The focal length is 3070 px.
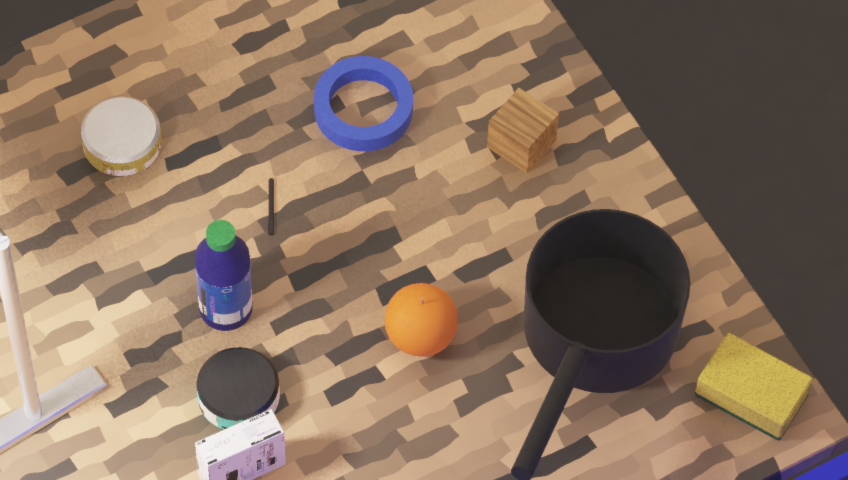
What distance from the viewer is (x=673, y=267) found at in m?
3.216

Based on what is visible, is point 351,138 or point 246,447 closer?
point 246,447

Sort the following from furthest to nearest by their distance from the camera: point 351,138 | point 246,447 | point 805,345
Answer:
point 805,345
point 351,138
point 246,447

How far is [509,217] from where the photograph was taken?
10.861ft

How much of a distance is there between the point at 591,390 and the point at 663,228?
21.5cm

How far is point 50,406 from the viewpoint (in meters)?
3.172

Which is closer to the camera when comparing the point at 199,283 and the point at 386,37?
the point at 199,283

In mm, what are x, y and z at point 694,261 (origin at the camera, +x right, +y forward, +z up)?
(289, 3288, -23)

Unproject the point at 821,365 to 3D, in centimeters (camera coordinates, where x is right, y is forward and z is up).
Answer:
(52.4, 405.4, -16.6)

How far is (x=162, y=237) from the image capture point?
3289mm

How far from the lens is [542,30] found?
11.261ft

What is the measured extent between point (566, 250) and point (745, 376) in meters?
0.237

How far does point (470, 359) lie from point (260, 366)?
0.223 m

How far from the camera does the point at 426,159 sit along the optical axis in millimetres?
3345

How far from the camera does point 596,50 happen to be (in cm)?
429.4

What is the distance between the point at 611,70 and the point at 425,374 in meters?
1.159

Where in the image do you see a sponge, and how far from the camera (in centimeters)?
(753, 386), 317.1 centimeters

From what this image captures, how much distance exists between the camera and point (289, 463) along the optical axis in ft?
10.362
